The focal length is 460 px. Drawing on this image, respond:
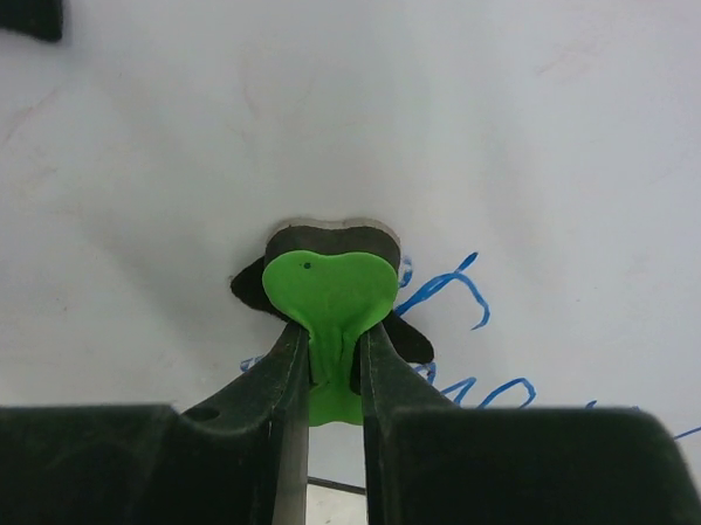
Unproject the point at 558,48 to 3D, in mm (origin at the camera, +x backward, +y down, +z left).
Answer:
(-105, -50, -48)

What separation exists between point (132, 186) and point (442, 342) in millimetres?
111

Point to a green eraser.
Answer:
(330, 290)

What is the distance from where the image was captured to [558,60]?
106 mm

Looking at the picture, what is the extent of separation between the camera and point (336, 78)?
0.109 m

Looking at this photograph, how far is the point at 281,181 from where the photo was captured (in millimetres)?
125

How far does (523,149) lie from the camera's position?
0.119 m

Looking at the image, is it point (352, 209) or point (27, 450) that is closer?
point (27, 450)

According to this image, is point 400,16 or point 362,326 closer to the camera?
point 400,16

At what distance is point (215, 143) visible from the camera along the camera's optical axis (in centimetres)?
11.9

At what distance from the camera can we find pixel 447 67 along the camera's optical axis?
0.107 metres

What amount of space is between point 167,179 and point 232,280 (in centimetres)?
3.7

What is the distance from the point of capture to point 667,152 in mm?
121

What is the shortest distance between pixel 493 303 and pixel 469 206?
0.039m

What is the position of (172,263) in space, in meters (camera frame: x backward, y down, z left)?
(-0.143, 0.000, 0.055)

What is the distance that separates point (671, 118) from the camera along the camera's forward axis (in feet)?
0.378

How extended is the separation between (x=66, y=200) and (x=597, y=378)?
191 mm

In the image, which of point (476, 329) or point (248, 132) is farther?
point (476, 329)
